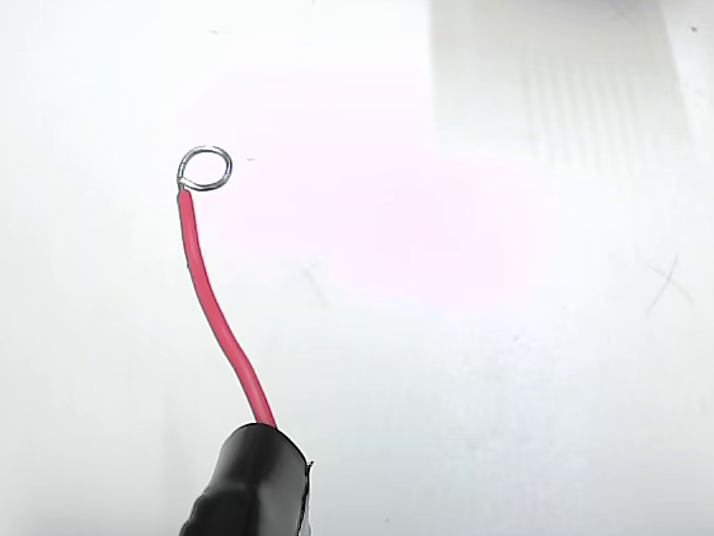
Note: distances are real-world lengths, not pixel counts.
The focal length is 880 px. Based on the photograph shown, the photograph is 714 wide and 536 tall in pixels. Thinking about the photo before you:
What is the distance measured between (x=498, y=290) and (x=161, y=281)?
100mm

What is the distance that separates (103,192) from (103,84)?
0.044 meters

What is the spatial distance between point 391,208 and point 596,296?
68 millimetres

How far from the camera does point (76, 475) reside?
0.759 ft

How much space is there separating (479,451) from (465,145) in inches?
3.92

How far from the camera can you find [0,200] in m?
0.268

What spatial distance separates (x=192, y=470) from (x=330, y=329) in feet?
0.188

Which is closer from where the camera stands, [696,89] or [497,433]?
[497,433]

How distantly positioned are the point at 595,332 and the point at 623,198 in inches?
1.91

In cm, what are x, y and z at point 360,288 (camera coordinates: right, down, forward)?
(0.1, 0.6, 25.7)

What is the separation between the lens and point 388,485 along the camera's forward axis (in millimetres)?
233

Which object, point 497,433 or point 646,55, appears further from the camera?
point 646,55

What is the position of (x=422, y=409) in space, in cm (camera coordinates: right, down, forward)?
(1.8, 4.0, 24.2)

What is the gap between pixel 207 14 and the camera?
30.2cm

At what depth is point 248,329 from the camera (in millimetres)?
251

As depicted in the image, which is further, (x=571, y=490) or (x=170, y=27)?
(x=170, y=27)

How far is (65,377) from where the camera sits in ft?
0.800

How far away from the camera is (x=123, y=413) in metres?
0.240

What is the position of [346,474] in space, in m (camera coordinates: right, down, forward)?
(-0.003, 0.056, 0.234)

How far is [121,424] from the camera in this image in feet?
0.782

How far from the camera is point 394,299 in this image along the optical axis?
256 mm
